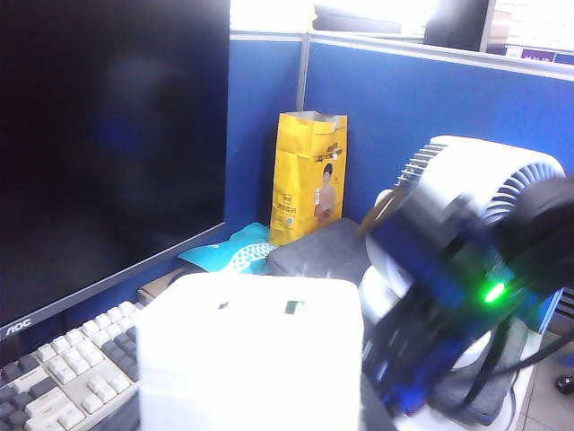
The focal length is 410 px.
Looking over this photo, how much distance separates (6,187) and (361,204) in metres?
0.673

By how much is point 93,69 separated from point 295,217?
0.492 metres

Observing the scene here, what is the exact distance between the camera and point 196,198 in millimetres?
576

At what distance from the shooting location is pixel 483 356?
60.5cm

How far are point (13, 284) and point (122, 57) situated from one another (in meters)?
0.247

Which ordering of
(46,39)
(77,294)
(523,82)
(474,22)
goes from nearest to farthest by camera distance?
(46,39) < (77,294) < (523,82) < (474,22)

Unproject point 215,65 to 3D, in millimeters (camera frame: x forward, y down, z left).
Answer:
(519, -191, 100)

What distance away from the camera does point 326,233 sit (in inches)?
32.65

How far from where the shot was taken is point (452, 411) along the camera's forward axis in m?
0.570

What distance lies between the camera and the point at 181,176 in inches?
21.03

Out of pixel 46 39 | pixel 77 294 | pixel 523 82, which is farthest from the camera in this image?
pixel 523 82

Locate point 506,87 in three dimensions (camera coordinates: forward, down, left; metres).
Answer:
(0.670, -0.211, -0.346)

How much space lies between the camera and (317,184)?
2.691 feet

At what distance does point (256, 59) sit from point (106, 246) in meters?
0.461

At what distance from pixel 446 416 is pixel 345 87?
0.616 metres

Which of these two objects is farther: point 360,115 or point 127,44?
point 360,115

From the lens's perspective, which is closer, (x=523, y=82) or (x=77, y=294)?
(x=77, y=294)

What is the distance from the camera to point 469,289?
26.7 cm

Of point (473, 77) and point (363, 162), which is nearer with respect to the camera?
point (473, 77)

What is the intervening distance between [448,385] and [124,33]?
1.936 feet

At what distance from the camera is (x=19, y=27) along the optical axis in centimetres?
32.7

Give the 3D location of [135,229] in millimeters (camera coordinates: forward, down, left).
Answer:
(502, 16, 195)

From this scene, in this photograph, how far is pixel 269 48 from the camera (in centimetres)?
78.1
